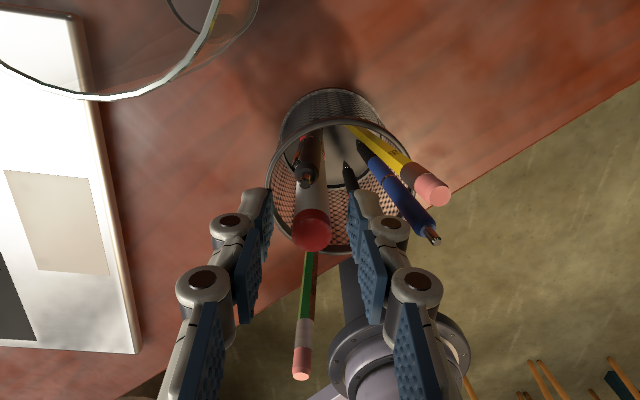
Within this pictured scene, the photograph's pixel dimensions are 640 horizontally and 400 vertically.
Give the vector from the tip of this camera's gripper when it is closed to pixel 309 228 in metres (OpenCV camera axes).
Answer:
(0.000, -0.001, -0.005)

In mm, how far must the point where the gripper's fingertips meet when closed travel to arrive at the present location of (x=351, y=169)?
116

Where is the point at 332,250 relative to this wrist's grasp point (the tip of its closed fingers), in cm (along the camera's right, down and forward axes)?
(1.2, 1.7, 5.4)

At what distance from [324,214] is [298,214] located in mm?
11

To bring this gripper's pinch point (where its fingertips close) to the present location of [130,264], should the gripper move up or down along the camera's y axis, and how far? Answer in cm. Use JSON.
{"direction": "down", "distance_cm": 5.0}

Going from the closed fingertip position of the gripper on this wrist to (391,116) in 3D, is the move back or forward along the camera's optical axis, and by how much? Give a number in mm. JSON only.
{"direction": "forward", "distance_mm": 113}

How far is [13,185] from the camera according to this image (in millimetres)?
256

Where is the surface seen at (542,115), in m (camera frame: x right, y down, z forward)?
(0.176, -0.067, 0.255)

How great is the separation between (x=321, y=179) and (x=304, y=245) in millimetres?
45

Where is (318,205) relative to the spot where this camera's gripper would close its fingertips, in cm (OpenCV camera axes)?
(0.3, -1.1, 0.4)

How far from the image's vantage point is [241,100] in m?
0.24

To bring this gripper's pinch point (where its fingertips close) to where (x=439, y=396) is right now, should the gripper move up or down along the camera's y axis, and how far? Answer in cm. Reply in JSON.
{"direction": "down", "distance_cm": 2.7}

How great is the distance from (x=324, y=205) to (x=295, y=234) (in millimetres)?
21

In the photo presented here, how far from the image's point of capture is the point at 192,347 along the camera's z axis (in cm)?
7.4

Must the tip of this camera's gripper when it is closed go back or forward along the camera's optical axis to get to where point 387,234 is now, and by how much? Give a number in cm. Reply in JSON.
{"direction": "back", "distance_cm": 2.2}

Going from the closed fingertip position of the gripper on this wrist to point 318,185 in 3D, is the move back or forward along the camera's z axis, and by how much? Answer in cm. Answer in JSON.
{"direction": "forward", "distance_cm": 2.3}

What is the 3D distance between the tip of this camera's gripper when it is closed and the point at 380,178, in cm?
6.6

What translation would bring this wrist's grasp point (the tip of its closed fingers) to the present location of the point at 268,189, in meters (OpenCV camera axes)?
(-0.020, -0.018, 0.009)

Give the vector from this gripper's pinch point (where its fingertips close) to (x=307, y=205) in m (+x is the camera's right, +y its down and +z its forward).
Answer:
(-0.001, -0.011, 0.003)

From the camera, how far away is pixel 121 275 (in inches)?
11.88
